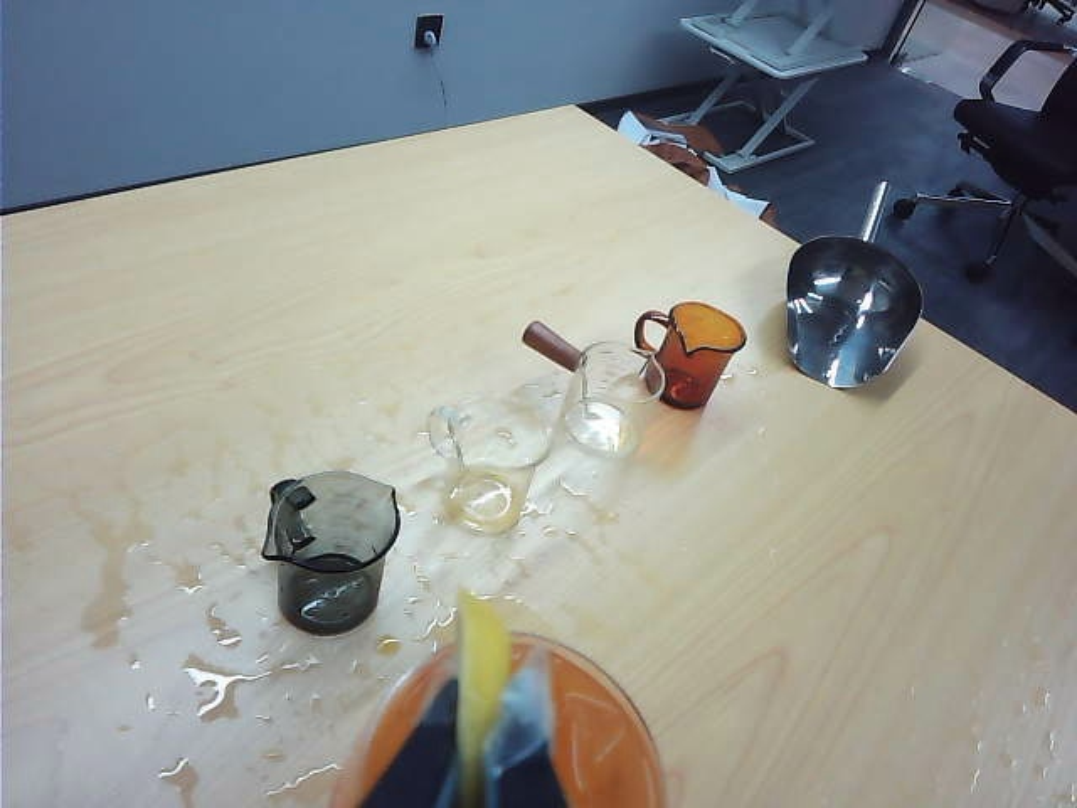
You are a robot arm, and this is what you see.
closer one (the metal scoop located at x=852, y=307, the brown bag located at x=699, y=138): the metal scoop
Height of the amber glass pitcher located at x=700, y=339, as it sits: 0.06 m
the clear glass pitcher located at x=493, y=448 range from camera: 0.50 m
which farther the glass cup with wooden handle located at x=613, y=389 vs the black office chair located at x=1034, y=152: the black office chair
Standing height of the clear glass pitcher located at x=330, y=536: 0.06 m
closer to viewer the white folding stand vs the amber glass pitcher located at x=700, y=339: the amber glass pitcher
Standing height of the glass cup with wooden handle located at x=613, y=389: 0.04 m
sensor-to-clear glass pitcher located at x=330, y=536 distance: 0.41 m
